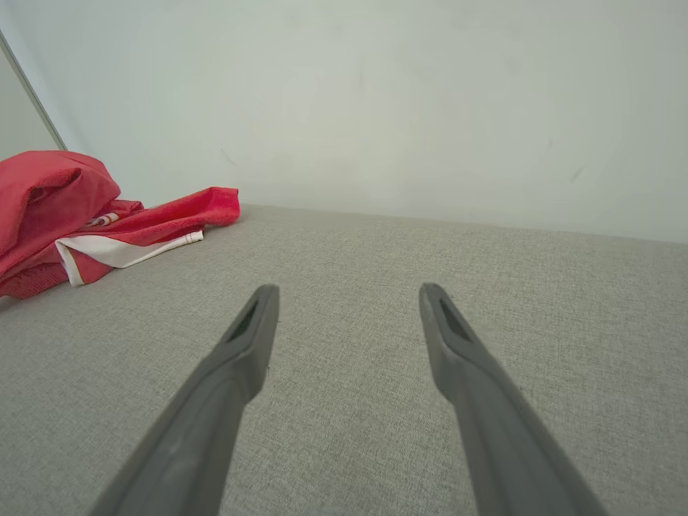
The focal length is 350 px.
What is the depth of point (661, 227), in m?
0.392
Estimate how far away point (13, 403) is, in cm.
22.6
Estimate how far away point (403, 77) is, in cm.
43.4
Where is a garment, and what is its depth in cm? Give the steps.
Location: (33, 230)
Opposite edges: (36, 151), (82, 283)
Apparent size = √((82 − 36)² + (283 − 151)²) = 140 px
Physical size ≈ 13.1 cm
Distance from the camera = focal length × physical size / apparent size = 350 × 13.1 / 140 = 32.8 cm
